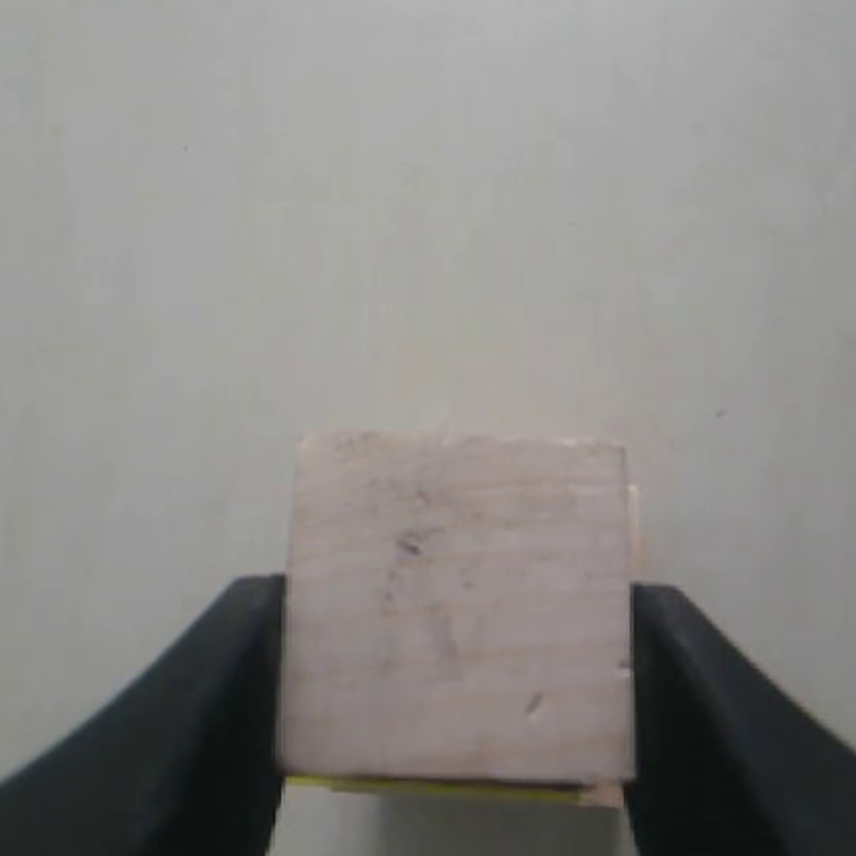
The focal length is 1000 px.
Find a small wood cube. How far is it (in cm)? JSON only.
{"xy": [455, 636], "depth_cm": 10.0}
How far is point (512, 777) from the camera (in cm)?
7.6
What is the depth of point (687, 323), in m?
0.367
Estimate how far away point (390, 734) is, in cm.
8.3
